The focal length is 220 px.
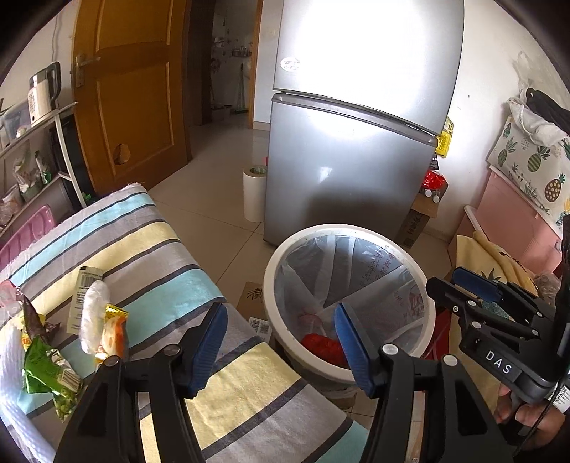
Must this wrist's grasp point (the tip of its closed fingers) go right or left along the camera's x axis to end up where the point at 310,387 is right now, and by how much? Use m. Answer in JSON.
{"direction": "right", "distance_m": 0.022}

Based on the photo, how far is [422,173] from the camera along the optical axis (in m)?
0.49

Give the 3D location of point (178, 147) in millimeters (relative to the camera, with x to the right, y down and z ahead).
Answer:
(-745, -721, 1311)

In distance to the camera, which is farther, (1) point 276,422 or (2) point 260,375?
(2) point 260,375

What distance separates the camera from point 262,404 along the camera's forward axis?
0.430ft

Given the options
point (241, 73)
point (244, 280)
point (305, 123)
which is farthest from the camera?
point (241, 73)

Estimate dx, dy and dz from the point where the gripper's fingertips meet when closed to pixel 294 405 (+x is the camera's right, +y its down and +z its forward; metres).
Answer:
(0.008, 0.081, 0.002)

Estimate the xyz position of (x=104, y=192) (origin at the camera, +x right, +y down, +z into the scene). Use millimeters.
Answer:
(-975, -312, 875)

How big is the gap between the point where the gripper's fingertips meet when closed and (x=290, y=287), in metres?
0.22

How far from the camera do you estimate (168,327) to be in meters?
0.16

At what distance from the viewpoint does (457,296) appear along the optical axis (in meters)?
0.12

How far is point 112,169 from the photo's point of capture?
0.87 meters

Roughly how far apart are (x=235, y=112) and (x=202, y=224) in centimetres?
269.3

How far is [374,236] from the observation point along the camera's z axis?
339 mm

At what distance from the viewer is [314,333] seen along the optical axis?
370 mm

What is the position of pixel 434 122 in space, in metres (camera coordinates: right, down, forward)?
(0.386, -0.324, 0.389)

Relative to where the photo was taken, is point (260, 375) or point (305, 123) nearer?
point (260, 375)

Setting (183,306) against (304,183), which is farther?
(304,183)

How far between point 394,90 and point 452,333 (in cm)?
63.4

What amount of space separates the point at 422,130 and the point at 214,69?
3.05m

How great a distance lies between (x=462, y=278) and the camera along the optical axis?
0.519 ft

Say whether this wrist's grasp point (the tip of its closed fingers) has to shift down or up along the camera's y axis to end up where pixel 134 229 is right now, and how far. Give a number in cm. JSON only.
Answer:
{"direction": "up", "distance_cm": 6.1}

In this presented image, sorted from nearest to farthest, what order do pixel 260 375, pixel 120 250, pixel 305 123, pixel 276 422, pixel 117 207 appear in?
pixel 276 422 < pixel 260 375 < pixel 120 250 < pixel 117 207 < pixel 305 123

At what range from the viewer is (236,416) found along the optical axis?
12.2cm

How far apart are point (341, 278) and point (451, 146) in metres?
0.95

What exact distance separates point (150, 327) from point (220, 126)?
106.81 inches

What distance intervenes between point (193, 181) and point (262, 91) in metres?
1.45
